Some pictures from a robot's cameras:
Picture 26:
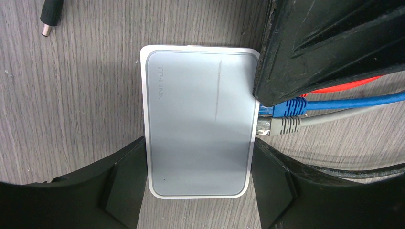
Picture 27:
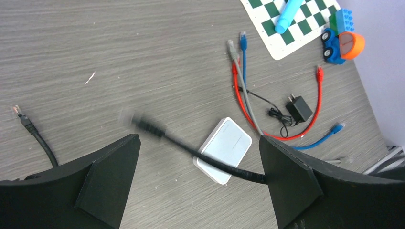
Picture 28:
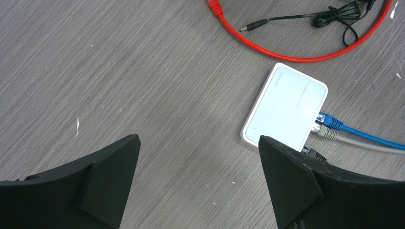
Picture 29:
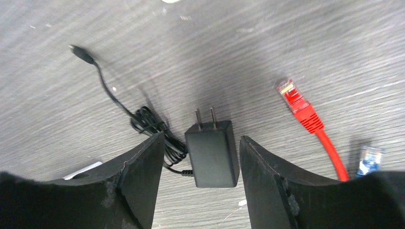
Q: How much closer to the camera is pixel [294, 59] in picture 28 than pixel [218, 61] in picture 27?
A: 15.8 centimetres
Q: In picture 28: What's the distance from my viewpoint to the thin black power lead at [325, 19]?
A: 26.2 centimetres
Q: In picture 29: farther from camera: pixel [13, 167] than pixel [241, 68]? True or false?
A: true
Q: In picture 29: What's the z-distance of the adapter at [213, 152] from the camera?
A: 16.1 centimetres
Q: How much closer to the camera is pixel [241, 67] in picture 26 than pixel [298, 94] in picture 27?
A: 37.1 centimetres
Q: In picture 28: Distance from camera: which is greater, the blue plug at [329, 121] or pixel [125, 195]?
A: the blue plug at [329, 121]
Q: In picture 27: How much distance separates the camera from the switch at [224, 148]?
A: 36.4 centimetres
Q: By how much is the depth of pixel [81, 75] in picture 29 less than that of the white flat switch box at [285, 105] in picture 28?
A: 3.3 centimetres
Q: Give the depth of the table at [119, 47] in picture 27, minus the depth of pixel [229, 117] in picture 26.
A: 22.3 centimetres
